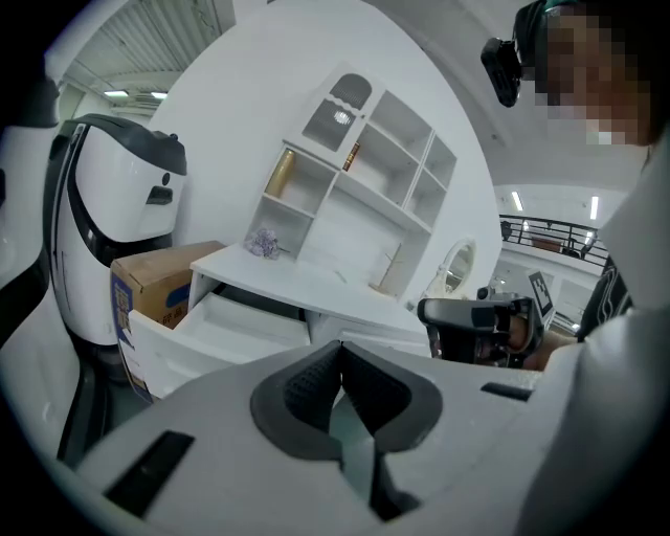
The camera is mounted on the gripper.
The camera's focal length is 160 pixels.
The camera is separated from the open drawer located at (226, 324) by 0.436 metres.
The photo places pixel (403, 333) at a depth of 0.565 metres.
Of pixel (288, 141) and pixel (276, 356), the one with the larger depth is pixel (288, 141).
